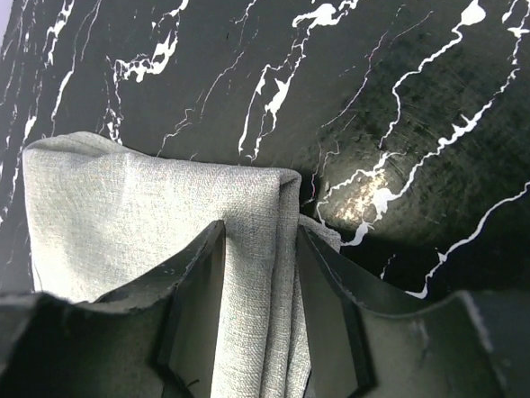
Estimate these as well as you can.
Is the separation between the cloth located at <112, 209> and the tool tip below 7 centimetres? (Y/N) N
